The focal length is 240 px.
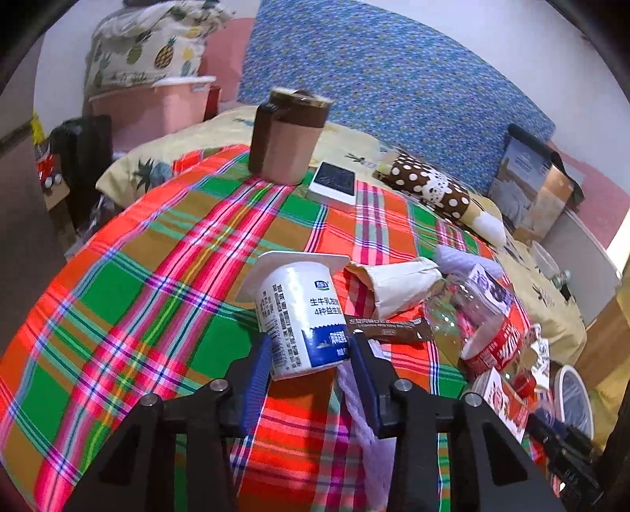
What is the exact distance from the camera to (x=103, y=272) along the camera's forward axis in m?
0.14

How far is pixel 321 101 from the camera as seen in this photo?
256mm

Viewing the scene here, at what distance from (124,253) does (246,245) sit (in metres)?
0.12

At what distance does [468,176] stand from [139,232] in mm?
1613

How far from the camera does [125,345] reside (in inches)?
4.73

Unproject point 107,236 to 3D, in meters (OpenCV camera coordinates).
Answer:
(-0.191, -0.037, 0.163)

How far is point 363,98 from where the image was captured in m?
1.02

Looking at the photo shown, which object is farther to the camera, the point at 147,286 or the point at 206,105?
the point at 206,105

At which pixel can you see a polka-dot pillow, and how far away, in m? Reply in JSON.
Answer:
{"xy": [429, 189], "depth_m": 0.659}

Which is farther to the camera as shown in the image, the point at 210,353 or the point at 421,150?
the point at 421,150

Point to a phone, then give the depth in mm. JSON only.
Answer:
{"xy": [333, 181], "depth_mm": 355}

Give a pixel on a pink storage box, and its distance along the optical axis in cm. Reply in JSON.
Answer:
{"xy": [154, 106], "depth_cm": 57.8}

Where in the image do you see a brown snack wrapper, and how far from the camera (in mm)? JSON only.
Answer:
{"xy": [388, 329], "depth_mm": 180}

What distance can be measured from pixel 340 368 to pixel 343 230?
16.9 centimetres

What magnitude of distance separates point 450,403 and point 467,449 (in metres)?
0.02

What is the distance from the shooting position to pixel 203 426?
0.06 metres

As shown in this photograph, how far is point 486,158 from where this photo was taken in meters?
1.07

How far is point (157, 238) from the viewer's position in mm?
188

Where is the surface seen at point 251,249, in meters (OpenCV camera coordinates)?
(-0.056, -0.025, 0.216)

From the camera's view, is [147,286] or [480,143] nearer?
[147,286]

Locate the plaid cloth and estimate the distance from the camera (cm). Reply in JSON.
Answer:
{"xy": [165, 284], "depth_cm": 16.2}

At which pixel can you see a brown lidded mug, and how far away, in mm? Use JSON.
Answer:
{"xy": [286, 138], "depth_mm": 277}

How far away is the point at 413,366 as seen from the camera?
176 mm
